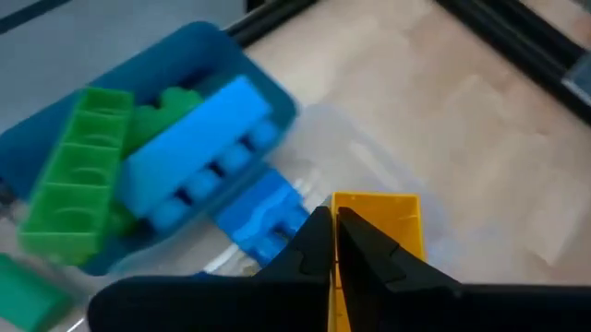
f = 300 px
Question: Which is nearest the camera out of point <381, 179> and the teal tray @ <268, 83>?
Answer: the teal tray @ <268, 83>

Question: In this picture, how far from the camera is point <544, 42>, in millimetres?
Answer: 383 mm

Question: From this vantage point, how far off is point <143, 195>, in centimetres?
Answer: 20.3 cm

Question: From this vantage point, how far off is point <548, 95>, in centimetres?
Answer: 37.0 cm

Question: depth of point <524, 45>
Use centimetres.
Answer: 37.4 cm

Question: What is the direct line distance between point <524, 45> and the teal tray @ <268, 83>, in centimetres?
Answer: 34.8 cm

